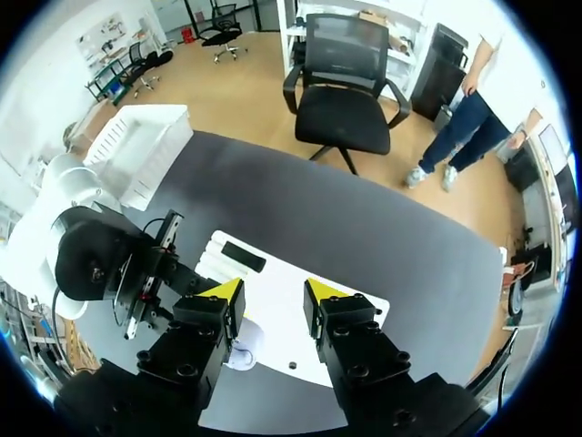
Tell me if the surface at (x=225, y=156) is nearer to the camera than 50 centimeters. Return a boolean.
true
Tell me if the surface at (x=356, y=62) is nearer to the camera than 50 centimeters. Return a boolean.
false
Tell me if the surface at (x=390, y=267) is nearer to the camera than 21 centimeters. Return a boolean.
false
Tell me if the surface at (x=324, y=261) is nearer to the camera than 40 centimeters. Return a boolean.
true
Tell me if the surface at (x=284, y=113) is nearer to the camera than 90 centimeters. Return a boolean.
false
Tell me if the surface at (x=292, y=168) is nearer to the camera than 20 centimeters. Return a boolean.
false
